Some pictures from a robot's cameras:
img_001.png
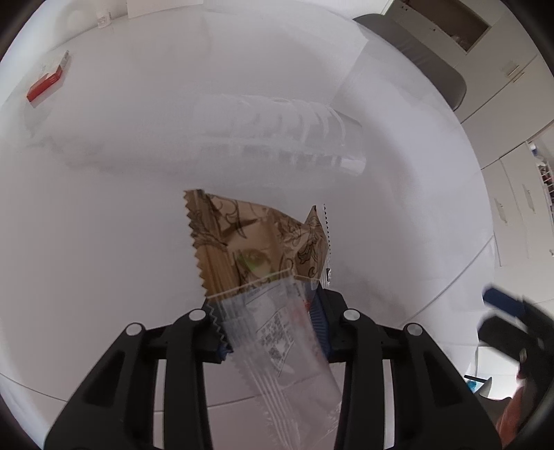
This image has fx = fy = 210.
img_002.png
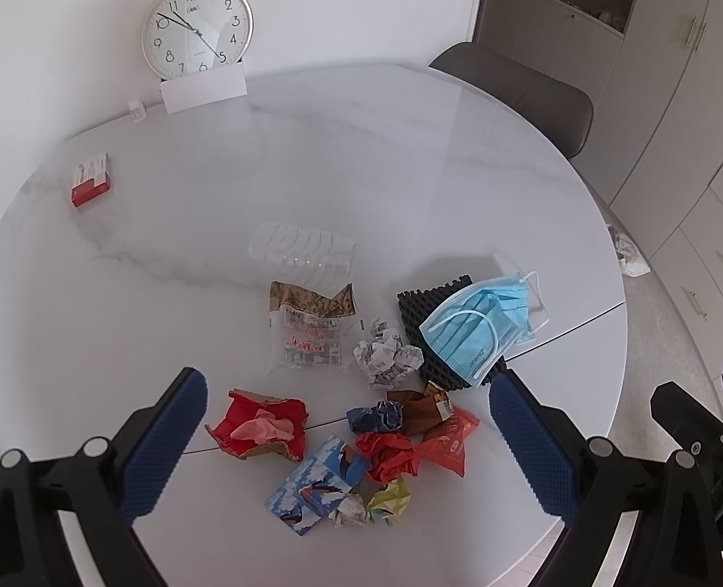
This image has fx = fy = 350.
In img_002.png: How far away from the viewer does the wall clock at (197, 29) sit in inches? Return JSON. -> {"estimate_in": 21}
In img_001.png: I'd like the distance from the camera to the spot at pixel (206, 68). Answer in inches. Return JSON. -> {"estimate_in": 7}
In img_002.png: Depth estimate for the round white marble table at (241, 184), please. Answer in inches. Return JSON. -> {"estimate_in": 20}
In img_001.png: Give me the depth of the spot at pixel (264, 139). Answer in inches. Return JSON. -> {"estimate_in": 7}
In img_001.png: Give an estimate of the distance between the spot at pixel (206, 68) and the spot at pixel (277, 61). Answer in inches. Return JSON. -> {"estimate_in": 4}
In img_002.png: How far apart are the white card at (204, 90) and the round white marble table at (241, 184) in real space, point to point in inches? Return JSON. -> {"estimate_in": 13}
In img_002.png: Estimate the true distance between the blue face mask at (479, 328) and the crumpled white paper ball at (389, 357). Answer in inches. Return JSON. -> {"estimate_in": 4}
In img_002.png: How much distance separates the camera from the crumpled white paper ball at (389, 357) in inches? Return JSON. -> {"estimate_in": 12}
